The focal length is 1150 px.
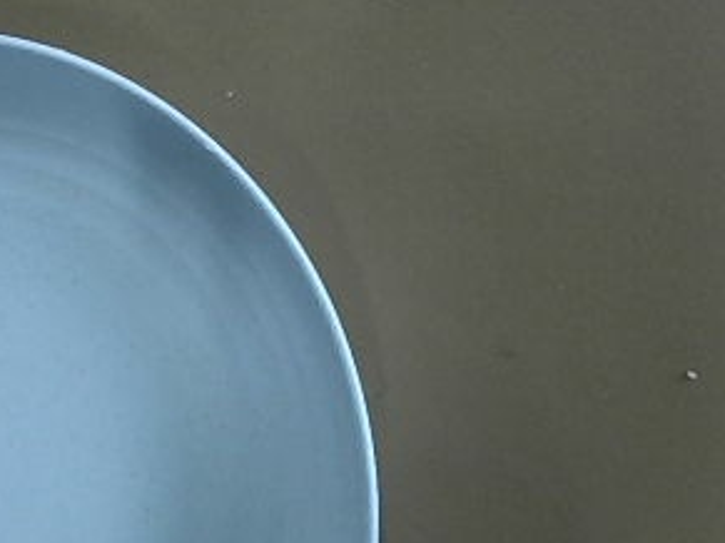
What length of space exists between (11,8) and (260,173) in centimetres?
8.2

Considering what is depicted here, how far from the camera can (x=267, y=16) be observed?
29.1 centimetres

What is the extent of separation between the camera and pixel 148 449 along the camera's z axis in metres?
0.30

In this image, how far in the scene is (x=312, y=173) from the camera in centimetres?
29.2

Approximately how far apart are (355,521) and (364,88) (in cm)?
10.5

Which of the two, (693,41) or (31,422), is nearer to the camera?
(693,41)

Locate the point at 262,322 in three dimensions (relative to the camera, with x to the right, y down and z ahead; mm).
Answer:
(-25, 13, 284)

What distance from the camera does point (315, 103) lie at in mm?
291

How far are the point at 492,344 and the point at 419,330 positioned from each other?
0.02 m

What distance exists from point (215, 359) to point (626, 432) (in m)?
0.10

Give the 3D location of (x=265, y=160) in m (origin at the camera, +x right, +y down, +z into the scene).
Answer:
(-0.025, -0.028, 0.293)

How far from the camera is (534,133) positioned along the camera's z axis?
284 millimetres

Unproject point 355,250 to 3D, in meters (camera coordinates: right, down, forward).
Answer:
(-0.002, -0.005, 0.292)

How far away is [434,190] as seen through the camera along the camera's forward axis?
28.8cm

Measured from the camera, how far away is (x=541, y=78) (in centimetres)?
28.3

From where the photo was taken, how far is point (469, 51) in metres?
0.28

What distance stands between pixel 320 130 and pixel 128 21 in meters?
0.06

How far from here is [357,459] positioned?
0.908 ft

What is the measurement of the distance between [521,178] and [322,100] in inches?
2.09
